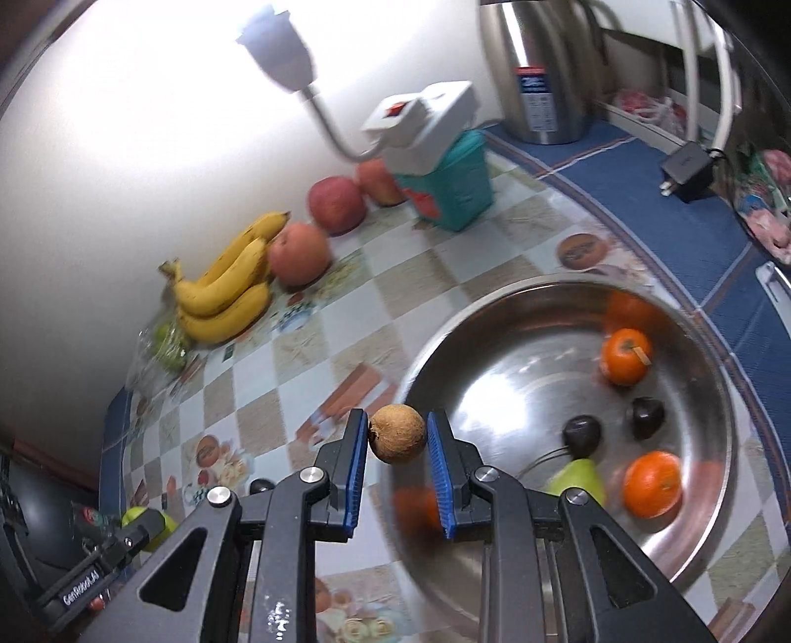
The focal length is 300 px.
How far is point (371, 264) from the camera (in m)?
0.31
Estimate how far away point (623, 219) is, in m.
0.21
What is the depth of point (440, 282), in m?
0.27
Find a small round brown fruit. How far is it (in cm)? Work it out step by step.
Pixel: (398, 433)
Edges: (397, 403), (397, 462)
Span in the image = 462 - 403 = 59 px
Actual span ≈ 2.4 cm
Depth = focal length × actual span / span in the image = 300 × 2.4 / 59 = 12.2 cm
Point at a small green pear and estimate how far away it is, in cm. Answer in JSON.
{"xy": [581, 477], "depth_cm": 12.7}
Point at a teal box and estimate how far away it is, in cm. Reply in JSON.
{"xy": [455, 188], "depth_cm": 24.6}
